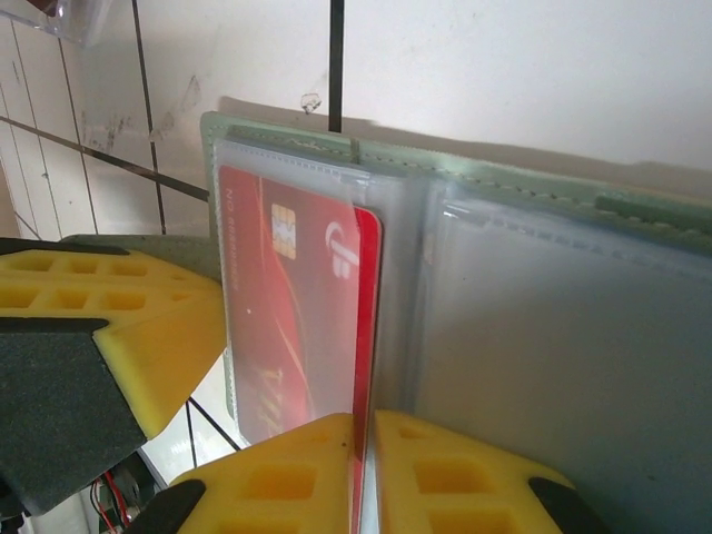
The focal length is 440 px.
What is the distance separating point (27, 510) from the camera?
0.11 metres

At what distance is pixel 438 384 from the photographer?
3.12 inches

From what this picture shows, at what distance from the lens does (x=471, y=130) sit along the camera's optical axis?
0.07 m

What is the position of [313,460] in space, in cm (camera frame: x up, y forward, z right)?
(-3.0, 7.0, -0.7)

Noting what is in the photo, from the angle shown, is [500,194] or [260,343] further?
[260,343]

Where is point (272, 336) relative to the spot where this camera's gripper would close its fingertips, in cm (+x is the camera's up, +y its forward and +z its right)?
(1.8, 1.8, -2.3)

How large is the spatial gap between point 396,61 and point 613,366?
5.9 centimetres

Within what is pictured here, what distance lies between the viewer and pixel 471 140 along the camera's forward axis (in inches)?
2.72

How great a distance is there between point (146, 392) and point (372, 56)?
91mm

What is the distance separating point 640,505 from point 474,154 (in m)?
0.06

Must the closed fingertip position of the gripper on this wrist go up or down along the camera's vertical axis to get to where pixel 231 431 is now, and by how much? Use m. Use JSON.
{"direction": "down", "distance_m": 0.028}

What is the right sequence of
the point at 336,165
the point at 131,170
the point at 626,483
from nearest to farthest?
1. the point at 626,483
2. the point at 336,165
3. the point at 131,170

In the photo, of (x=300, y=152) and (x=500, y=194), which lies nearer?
(x=500, y=194)

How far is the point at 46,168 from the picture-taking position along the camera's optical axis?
301 mm

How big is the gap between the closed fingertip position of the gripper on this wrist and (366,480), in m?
0.01

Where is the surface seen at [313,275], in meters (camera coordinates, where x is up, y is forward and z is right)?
(-0.001, 0.093, -0.009)

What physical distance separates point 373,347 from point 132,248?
99mm

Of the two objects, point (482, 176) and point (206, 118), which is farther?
point (206, 118)

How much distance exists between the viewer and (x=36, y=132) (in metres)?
0.30

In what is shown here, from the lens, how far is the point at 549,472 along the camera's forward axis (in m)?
0.06

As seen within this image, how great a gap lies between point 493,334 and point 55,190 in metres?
0.33

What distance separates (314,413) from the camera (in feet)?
0.34

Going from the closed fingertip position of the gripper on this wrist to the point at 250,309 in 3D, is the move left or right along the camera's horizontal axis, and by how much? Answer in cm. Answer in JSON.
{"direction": "left", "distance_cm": 3.0}

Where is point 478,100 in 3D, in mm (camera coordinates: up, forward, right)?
(26, 67, 19)

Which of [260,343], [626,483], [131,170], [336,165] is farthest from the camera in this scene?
[131,170]

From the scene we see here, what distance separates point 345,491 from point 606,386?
39mm

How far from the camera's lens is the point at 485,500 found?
5.8 centimetres
